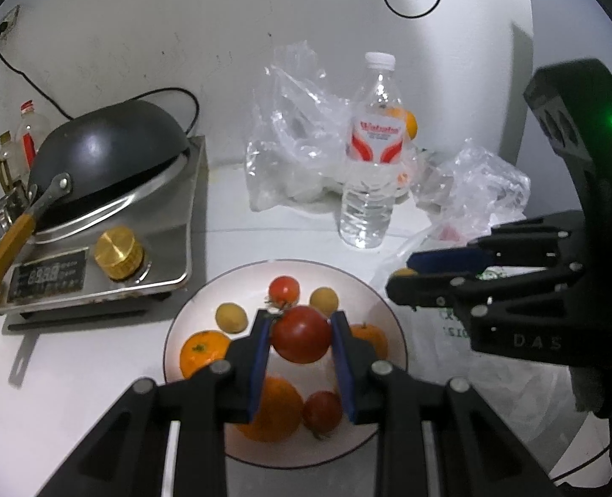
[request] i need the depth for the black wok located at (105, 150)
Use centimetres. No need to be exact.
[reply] about 23 cm
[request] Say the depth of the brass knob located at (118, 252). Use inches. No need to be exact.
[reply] about 6 in
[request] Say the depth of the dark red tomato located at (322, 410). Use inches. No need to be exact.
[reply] about 5 in
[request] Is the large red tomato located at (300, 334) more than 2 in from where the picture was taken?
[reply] yes
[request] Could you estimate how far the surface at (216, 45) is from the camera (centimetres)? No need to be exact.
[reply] about 39 cm
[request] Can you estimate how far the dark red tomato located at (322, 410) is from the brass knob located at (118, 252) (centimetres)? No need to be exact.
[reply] about 18 cm
